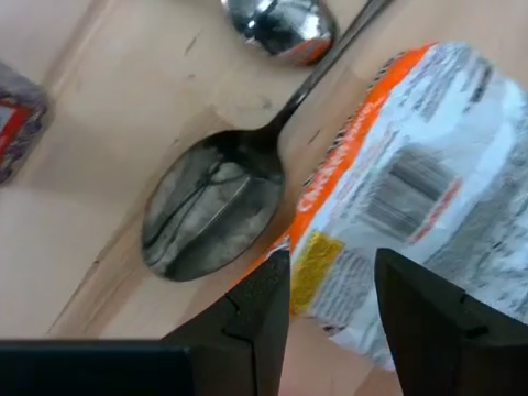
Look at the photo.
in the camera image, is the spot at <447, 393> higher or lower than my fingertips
The spot at <447, 393> is lower in the camera image.
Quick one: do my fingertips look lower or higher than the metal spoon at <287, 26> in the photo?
The fingertips are lower in the photo.
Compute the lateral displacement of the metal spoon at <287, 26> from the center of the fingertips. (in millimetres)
Best guess: 16 millimeters to the left.
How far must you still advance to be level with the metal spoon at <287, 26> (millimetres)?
59 millimeters in the pointing direction.
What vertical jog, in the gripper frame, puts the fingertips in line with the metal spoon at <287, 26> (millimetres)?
The metal spoon at <287, 26> is 72 millimeters up.
